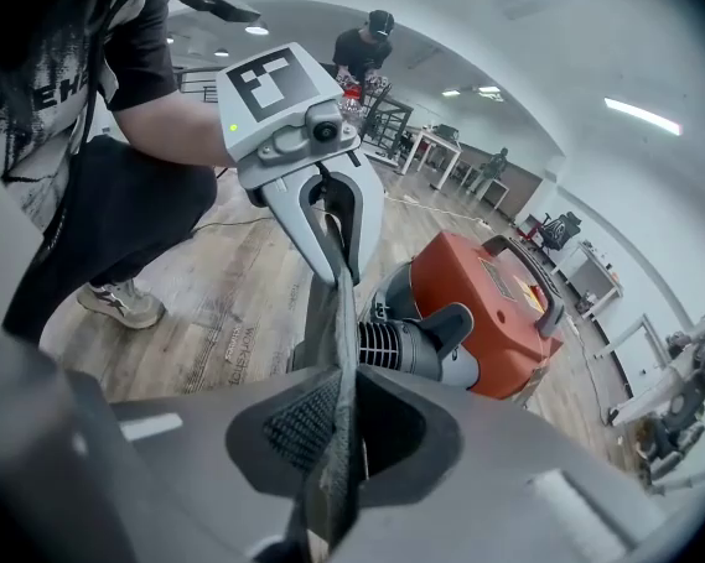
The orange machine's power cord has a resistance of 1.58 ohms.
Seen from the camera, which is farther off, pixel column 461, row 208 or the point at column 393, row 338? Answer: Pixel column 461, row 208 is deeper.
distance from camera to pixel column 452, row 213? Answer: 210.7 cm, roughly.
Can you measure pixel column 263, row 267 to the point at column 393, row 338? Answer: Around 64.1 cm.
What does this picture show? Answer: A wide-angle view from a gripper shows a person using another white gripper beside an orange machine on the floor, with another person, tables and a chair in the background.
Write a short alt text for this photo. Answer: A fisheye view of two grippers at work near an orange machine in a room with a wood-look floor.
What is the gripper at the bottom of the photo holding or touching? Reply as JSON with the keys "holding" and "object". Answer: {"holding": true, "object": "thin, grey, flexible-looking piece of material"}
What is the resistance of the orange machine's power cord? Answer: 1.58 ohms
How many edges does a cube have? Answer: A cube has 12 edges.
